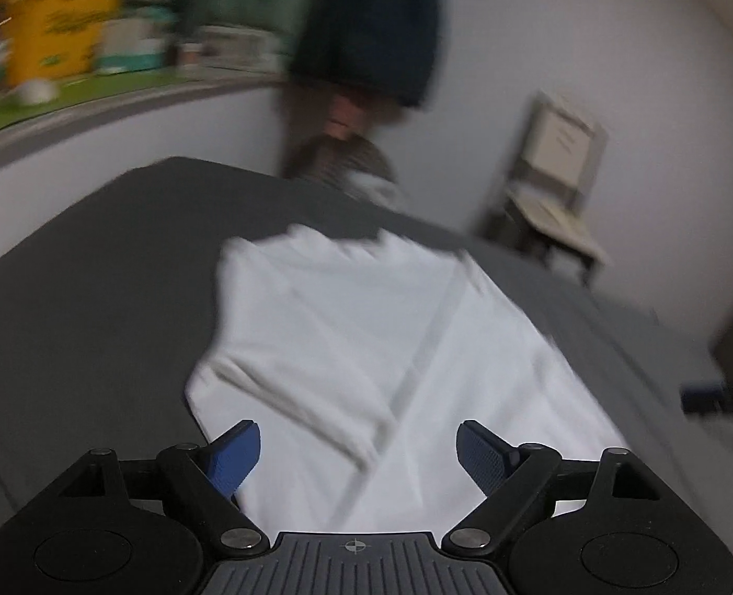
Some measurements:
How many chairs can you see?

Just one chair.

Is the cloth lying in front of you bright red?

No, the cloth lying in front of me is white.

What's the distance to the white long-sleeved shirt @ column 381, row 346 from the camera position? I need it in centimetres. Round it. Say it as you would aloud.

thirty-nine centimetres

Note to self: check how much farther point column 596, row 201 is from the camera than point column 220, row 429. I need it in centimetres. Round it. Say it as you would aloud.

one hundred forty-six centimetres

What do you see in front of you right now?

I see a white garment spread on a dark grey surface beyond my gripper's fingers, with a chair by the wall and a cluttered green-topped ledge in the blurry background.

